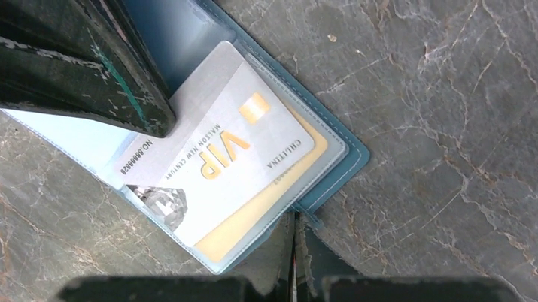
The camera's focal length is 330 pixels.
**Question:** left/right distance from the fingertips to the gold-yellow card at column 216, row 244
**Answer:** left by 3.7 cm

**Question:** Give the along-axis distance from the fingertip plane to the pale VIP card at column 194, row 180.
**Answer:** 1.0 cm

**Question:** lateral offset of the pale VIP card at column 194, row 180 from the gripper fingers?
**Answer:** left by 4.5 cm

